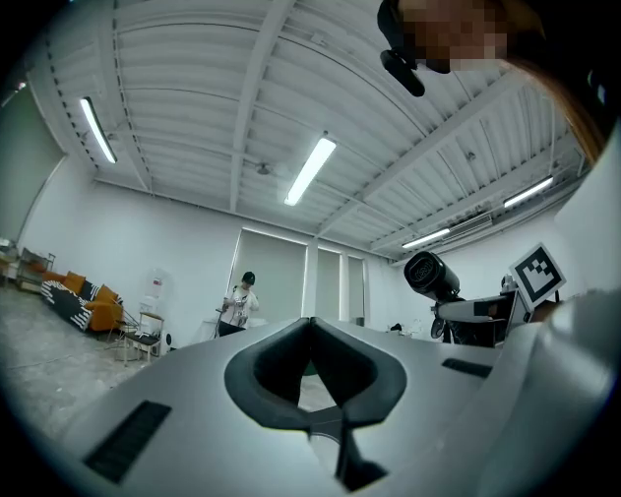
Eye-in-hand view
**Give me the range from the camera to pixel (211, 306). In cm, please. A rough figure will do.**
265 centimetres

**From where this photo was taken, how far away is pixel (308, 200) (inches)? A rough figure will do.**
122 inches

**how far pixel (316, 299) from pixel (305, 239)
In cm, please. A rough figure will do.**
170 centimetres

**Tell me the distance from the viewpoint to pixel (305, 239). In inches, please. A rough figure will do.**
168 inches

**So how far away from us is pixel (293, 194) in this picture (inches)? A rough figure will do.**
90 inches

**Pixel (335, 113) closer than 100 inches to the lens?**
Yes

